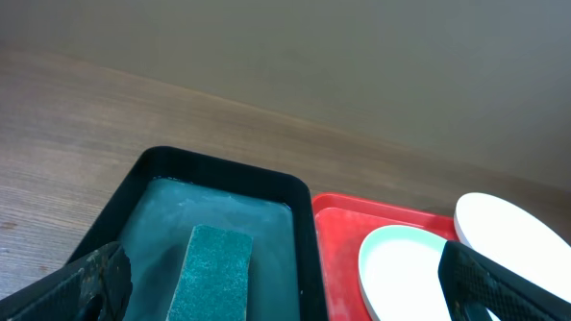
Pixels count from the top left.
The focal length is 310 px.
how far to strafe and how far to raise or lower to aim at the green sponge
Report lengths in inches. Roughly is fine. Write numbers in words. -> two inches to the left; five inches down
Work out how far the gripper fingertips are from the tray located at (349,215). Report lengths in inches. Roughly is fine. Write numbers in words. -> thirteen inches
How far into the scene is the green sponge, counting from the camera in inches? Roughly is fine. Write numbers in words. -> nine inches
